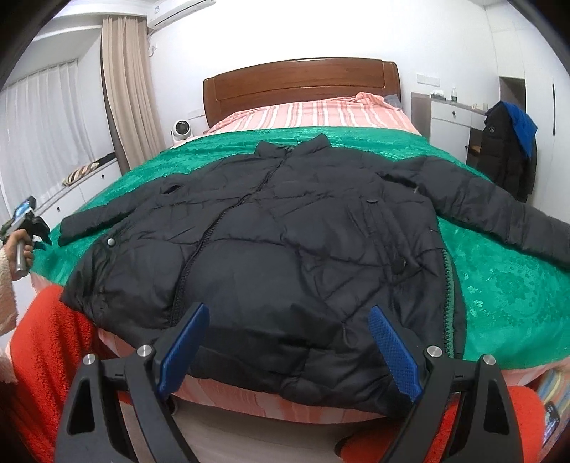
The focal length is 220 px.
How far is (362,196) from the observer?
0.853 feet

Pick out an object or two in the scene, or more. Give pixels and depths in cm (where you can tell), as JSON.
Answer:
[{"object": "headboard", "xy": [299, 84], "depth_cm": 160.9}, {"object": "green bedspread", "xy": [499, 285]}, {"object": "black puffer jacket", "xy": [285, 242], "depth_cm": 21.2}]

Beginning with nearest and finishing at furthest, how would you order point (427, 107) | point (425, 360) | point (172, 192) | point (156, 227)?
1. point (425, 360)
2. point (156, 227)
3. point (172, 192)
4. point (427, 107)

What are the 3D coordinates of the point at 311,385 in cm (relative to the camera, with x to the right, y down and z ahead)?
(1.7, 10.6, 14.0)

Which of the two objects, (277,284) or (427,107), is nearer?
(277,284)

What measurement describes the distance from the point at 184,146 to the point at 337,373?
127.9cm

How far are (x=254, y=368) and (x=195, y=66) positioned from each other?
2648 mm

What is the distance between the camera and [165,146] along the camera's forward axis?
2.187 metres

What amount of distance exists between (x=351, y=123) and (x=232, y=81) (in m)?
1.296

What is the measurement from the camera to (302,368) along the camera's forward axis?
148mm

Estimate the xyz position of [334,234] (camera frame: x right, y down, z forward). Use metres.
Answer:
(0.046, -0.009, 0.217)

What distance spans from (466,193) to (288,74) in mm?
1976

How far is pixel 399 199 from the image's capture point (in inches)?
9.69

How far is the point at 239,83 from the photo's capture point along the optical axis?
166.2 centimetres

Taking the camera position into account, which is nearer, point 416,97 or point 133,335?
point 133,335

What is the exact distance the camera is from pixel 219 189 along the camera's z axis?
0.342 meters

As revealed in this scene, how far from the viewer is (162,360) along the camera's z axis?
0.201 ft

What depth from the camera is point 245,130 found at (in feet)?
3.936
